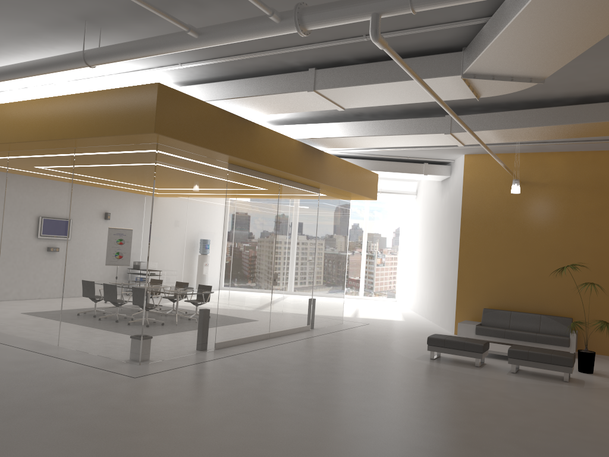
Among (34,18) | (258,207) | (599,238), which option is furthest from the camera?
(599,238)

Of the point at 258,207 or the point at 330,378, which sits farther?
the point at 258,207

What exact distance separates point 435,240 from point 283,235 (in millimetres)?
6304

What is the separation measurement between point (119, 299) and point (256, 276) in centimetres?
292

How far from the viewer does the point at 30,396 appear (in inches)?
233

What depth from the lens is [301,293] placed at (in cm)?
1176

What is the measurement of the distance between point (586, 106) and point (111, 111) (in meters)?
7.09

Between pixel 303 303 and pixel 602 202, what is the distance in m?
7.01

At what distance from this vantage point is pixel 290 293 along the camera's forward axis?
11364 mm

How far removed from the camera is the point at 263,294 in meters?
10.5

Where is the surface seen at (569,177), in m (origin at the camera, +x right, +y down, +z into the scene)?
(6.05, -1.17, 12.04)

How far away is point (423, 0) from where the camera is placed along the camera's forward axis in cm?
441

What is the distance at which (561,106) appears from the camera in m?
8.21

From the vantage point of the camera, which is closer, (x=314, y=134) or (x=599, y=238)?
(x=314, y=134)

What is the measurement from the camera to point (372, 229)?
21246mm

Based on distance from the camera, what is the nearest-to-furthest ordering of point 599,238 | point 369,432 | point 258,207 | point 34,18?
1. point 369,432
2. point 34,18
3. point 258,207
4. point 599,238

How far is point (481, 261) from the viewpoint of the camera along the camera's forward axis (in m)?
12.9

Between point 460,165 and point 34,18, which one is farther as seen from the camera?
point 460,165

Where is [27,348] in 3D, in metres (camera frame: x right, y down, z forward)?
(-4.36, 1.89, 8.28)

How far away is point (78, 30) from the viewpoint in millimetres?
6882

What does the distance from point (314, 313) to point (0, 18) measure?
8.37 metres

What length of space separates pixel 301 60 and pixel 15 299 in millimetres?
6489

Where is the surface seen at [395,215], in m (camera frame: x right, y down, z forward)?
(3.66, -0.52, 21.28)
